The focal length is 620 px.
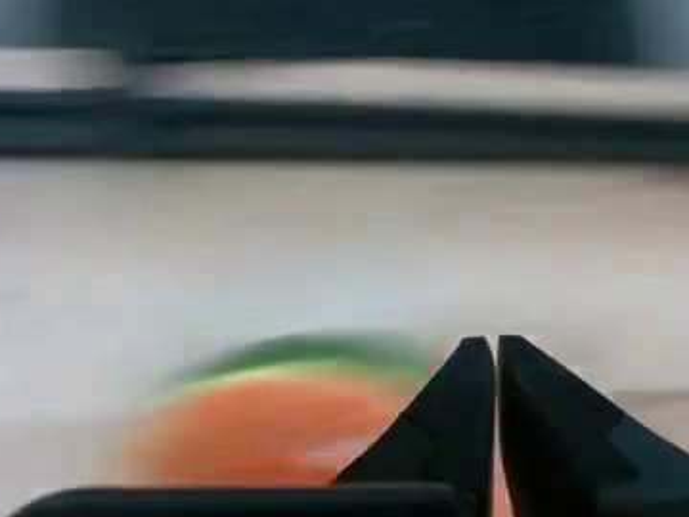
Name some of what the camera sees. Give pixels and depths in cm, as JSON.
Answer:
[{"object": "watermelon slice", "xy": [295, 433], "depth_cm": 20.6}]

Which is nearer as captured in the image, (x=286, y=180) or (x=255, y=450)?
(x=255, y=450)

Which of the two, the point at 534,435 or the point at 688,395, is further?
the point at 688,395

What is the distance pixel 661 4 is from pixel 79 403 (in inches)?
25.32

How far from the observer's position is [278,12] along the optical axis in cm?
57.6

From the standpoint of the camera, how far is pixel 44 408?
0.757ft

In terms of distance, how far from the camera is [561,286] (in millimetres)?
248

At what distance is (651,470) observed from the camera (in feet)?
0.19

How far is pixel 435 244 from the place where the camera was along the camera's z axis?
9.85 inches

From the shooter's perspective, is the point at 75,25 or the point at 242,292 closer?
the point at 242,292

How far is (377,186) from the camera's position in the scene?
0.835 ft

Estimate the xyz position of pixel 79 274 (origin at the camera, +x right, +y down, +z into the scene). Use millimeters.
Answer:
(-95, 6, 242)

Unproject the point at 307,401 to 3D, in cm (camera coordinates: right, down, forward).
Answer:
(-1.1, 4.7, 20.7)

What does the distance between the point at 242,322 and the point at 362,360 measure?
0.05 metres

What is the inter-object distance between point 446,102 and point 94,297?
15.5 centimetres

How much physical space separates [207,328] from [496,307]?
4.39 inches

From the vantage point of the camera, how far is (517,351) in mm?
94

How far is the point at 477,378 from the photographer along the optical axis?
0.277ft
